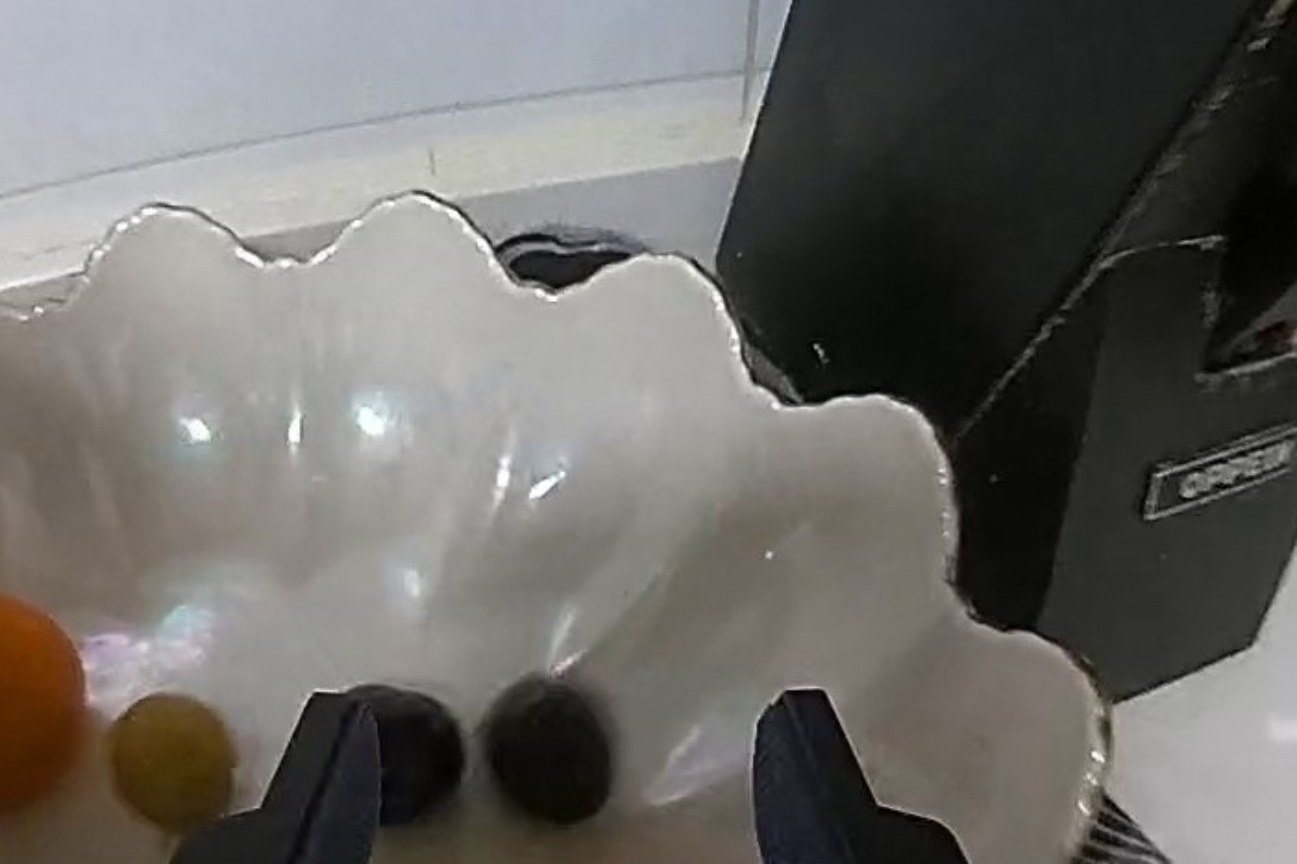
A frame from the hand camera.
Query: In the image, going from the white bowl located at x=267, y=480 to the dark fruit located at x=544, y=739, is the direction up or down?
Result: Down.
Query: In terms of the image's left and right, which way does the dark fruit located at x=544, y=739 go to reach the white bowl located at x=267, y=480?
Result: Left.
Query: Is the dark fruit located at x=544, y=739 thinner than 3.7 centimeters across?
Result: Yes.
